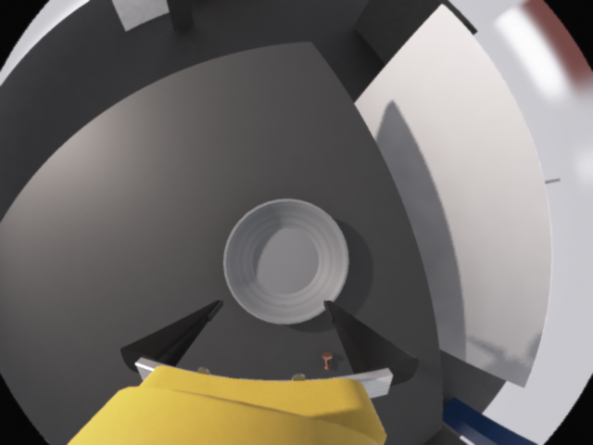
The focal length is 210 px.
[request] Range to the plate near (285,260)? (in centimetres) Tell me briefly.
[reply] Somewhere near 25.1 centimetres.
[request] Range to the bolt near (327,357)? (in centimetres) Tell me briefly.
[reply] Somewhere near 24.4 centimetres.
[request] Range to the point at (356,77)? (in centimetres) Tell me briefly.
[reply] Somewhere near 106.8 centimetres.
[request] Range to the point at (284,20)? (in centimetres) Tell me briefly.
[reply] Somewhere near 100.6 centimetres.
[request] Range to the point at (498,191)? (in centimetres) Tell me briefly.
[reply] Somewhere near 32.6 centimetres.
[request] Range to the point at (284,99)? (in centimetres) Tell me briefly.
[reply] Somewhere near 27.0 centimetres.
[request] I want the one farther from the camera, the point at (387,173) or the point at (475,298). Answer in a sentence.
[reply] The point at (475,298) sits farther back.
[request] The point at (257,208): less than 9 centimetres from camera? True or false?
[reply] false
